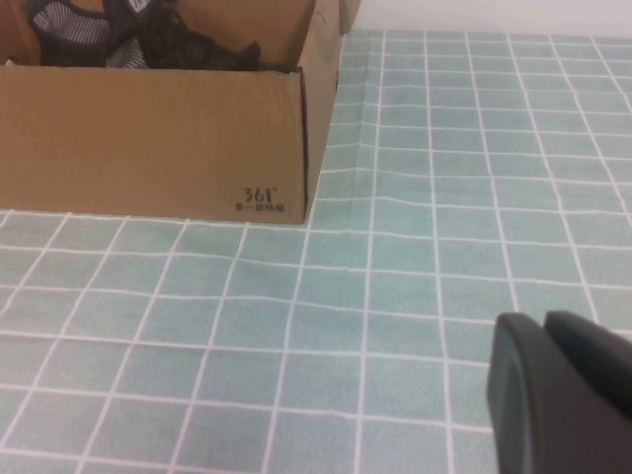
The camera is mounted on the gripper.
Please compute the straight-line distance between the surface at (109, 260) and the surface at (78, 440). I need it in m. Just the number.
0.147
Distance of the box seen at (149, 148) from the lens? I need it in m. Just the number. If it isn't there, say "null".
0.404
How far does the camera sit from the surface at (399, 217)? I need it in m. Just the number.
0.451
